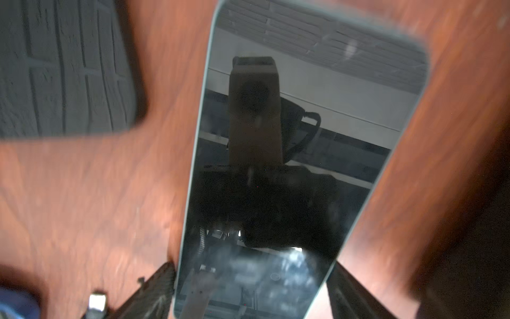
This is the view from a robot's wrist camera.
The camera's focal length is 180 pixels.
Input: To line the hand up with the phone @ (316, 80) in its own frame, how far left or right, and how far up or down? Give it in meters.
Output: Move the gripper 0.022 meters right and 0.084 meters up.
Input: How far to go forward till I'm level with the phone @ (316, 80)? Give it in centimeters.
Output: 0.5 centimeters along the approach axis.
